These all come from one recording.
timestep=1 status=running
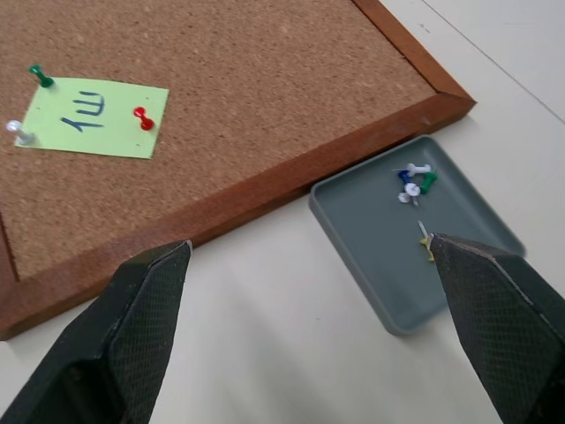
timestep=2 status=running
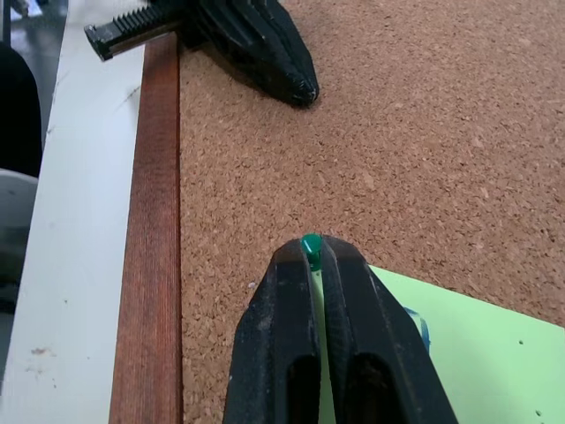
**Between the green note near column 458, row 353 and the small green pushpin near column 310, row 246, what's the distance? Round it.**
roughly 5 cm

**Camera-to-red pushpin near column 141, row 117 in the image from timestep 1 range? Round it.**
Its depth is about 19 cm.

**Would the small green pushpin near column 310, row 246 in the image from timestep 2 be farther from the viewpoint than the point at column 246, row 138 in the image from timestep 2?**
No

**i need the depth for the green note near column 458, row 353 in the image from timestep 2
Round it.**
Maybe 9 cm.

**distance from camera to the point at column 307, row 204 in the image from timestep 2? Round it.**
Close to 12 cm.

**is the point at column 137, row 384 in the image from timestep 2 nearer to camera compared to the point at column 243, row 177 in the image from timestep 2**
Yes

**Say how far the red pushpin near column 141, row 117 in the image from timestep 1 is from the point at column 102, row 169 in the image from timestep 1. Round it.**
~3 cm

